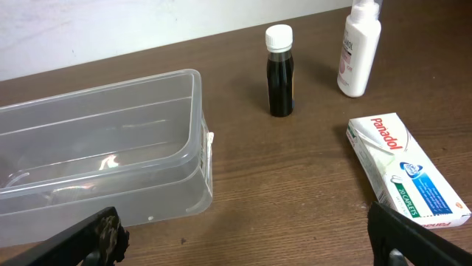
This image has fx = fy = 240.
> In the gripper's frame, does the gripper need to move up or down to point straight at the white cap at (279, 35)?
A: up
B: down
A
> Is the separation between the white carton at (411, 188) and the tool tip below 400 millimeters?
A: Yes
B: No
A
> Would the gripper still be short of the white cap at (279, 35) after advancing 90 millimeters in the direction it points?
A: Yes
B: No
A
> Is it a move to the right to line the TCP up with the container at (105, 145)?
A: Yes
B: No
B
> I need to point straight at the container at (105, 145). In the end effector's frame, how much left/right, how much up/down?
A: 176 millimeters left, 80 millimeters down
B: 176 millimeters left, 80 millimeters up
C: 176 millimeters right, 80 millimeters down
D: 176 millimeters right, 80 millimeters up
A
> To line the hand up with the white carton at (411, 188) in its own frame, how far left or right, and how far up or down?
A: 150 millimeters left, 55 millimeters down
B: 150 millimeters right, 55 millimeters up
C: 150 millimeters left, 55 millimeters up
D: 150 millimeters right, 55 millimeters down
D
